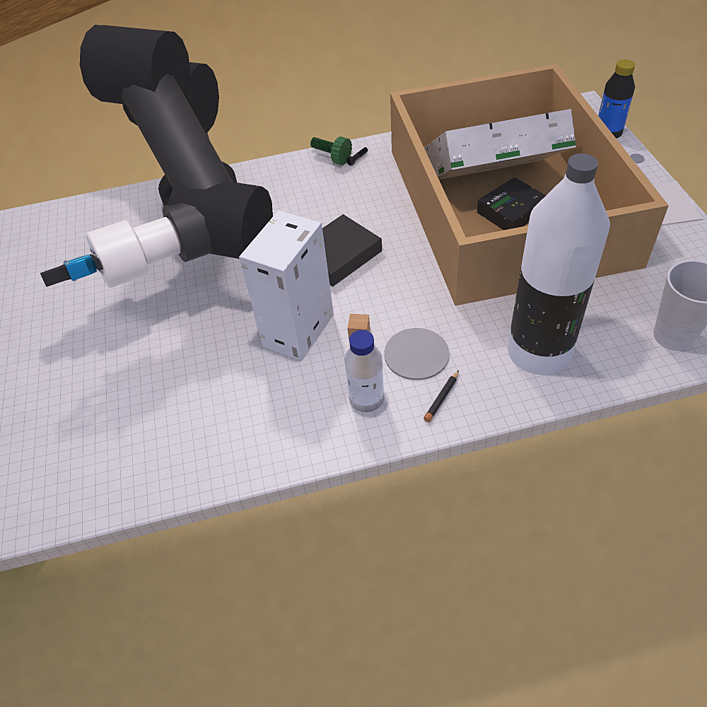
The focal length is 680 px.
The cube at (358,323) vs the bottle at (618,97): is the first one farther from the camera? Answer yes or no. no
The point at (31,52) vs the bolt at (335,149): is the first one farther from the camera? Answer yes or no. yes
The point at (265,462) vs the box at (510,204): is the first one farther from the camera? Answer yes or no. no
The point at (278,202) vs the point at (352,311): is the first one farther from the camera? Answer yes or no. yes
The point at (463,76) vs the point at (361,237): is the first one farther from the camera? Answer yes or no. yes
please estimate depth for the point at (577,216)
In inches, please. approximately 28.8 in
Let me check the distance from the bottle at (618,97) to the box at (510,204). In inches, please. approximately 11.8 in
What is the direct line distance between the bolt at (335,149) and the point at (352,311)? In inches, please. approximately 14.1 in
